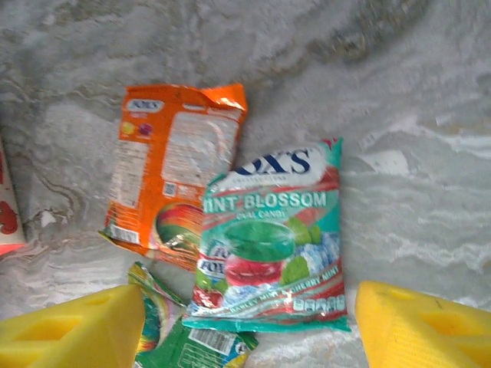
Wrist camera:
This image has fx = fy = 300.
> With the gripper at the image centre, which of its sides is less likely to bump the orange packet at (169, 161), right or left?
right
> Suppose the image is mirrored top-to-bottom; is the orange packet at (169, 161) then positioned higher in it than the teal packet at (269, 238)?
no
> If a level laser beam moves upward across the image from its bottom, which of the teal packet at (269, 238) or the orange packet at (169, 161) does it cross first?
the teal packet
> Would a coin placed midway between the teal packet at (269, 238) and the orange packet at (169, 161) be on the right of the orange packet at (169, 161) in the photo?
yes
